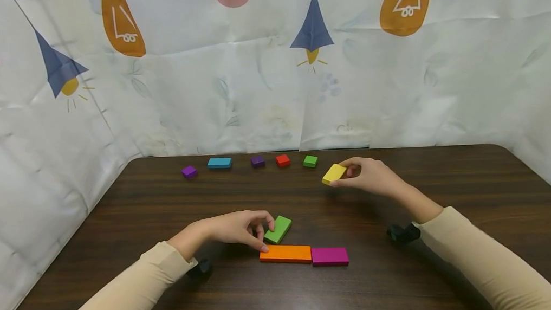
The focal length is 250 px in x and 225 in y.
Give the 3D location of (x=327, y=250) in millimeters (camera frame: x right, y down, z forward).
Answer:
(91, 188, 447)

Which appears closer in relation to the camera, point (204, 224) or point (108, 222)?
point (204, 224)

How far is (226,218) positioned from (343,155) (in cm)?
40.2

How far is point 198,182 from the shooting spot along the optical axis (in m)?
0.628

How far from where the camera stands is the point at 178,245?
35.8cm

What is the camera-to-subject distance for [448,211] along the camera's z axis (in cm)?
39.3

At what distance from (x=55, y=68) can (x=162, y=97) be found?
0.203 meters

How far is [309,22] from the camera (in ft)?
1.561

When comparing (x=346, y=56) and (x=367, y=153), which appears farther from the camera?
(x=367, y=153)

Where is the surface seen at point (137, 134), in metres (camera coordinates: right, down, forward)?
(-0.381, -0.064, 0.673)

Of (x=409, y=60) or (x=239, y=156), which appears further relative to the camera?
(x=239, y=156)

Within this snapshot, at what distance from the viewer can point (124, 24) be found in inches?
18.94

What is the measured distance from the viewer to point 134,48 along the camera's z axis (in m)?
0.516

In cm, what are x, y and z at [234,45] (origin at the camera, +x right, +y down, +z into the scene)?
(-8.6, -25.4, 52.6)

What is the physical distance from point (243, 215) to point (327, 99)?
14.96 inches

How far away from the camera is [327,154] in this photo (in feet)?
2.308

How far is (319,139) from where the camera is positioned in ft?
2.311

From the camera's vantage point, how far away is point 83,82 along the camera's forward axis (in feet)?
1.757

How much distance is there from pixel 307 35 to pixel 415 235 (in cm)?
44.2

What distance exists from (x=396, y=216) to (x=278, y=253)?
253 mm

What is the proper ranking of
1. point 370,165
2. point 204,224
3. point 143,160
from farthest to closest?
point 143,160
point 370,165
point 204,224

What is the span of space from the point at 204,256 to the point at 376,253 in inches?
11.89

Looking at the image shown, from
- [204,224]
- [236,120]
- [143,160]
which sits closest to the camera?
[204,224]
